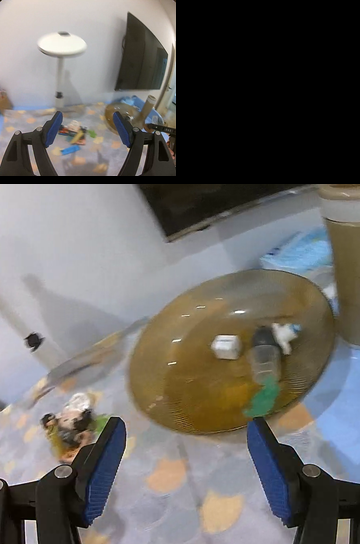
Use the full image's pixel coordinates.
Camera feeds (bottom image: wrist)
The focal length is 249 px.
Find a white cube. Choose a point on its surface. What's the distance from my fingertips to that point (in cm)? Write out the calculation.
Where the fingertips would meet: pixel (186, 426), depth ≈ 12.9 cm
White cube: pixel (225, 347), depth ≈ 34.6 cm
Forward = object depth - fingertip depth = 34.6 - 12.9 = 21.7 cm
Right of the fingertips ≈ 5.6 cm
Down from the fingertips ≈ -5.1 cm
Straight-line distance = √(forward² + right² + down²) = √(21.7² + 5.6² + (-5.1)²) = 23.0 cm
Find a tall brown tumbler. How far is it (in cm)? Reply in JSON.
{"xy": [359, 274], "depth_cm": 19.8}
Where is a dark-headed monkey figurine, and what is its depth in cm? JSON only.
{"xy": [78, 419], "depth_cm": 37.1}
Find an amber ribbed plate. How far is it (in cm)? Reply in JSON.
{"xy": [182, 363], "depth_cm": 38.0}
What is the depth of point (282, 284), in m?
0.320
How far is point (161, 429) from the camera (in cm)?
32.8
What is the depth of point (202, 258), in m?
0.478
